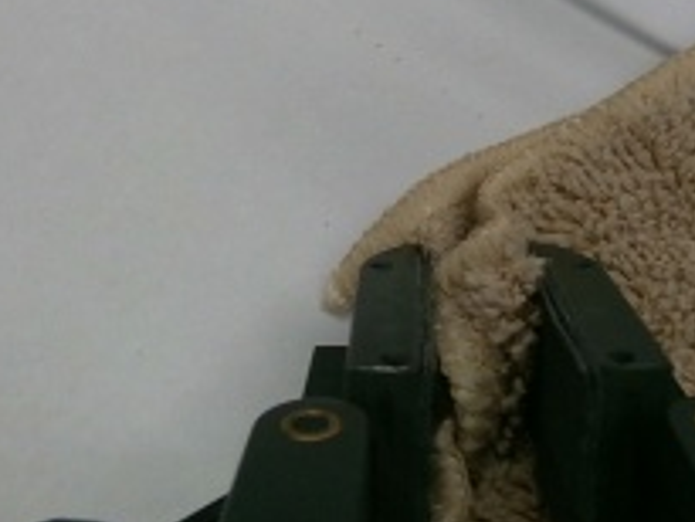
<question>which is deeper the spot at pixel (x=676, y=293) or the spot at pixel (x=500, y=45)</question>
<answer>the spot at pixel (x=500, y=45)</answer>
<question>Calculate the distance from the spot at pixel (x=300, y=469) to the spot at pixel (x=320, y=252).</question>
<answer>6.4 centimeters</answer>
<question>Work out how far the spot at pixel (x=228, y=198) is from the camera's viewpoint.</question>
<answer>12.8 centimeters</answer>
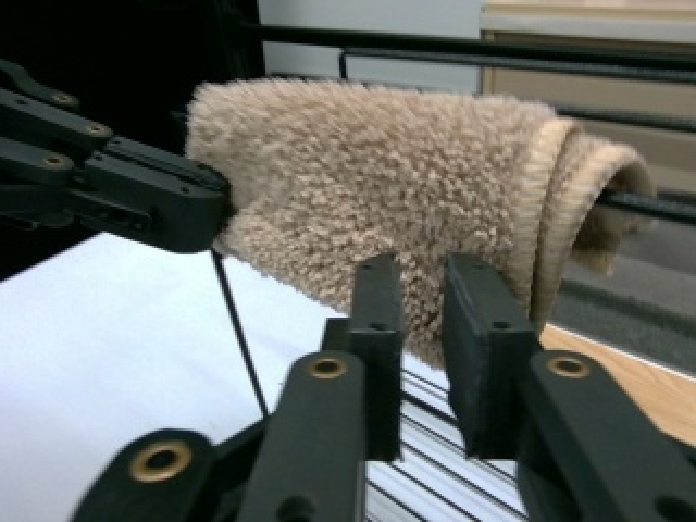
<question>which is deeper the spot at pixel (x=235, y=105) or the towel seen at (x=377, y=185)</question>
<answer>the spot at pixel (x=235, y=105)</answer>
<question>Calculate the distance from the spot at pixel (x=220, y=162) to the towel seen at (x=377, y=185).</question>
<answer>6.5 centimeters</answer>
<question>Work out how far the spot at pixel (x=272, y=390) is from the camera's viewpoint.</question>
<answer>40.5 centimeters</answer>
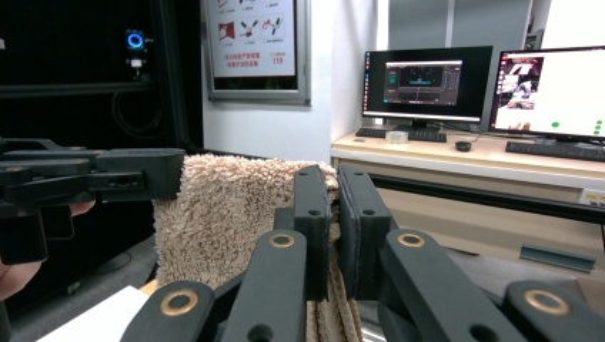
<question>which is deeper the spot at pixel (x=100, y=307) or the towel seen at (x=227, y=207)</question>
<answer>the spot at pixel (x=100, y=307)</answer>
<question>Calculate the distance from the spot at pixel (x=224, y=168) to the towel seen at (x=227, y=207).</question>
<answer>1.9 centimeters</answer>
<question>Work out how far the spot at pixel (x=371, y=170) is from the camera's viewpoint.</question>
<answer>140.0 centimeters</answer>
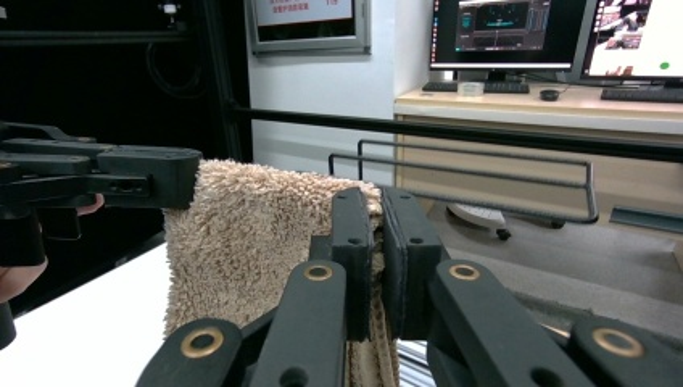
<question>which is deeper the light wooden desk seen at (x=562, y=105) or the spot at pixel (x=324, y=233)</question>
<answer>the light wooden desk seen at (x=562, y=105)</answer>
<question>Calculate the distance from the keyboard seen at (x=641, y=95) to the spot at pixel (x=617, y=74).</question>
<answer>18.8 centimeters</answer>
<question>Work out how far the keyboard seen at (x=641, y=95) is from the camera's viewpoint.</question>
<answer>118.4 centimeters</answer>
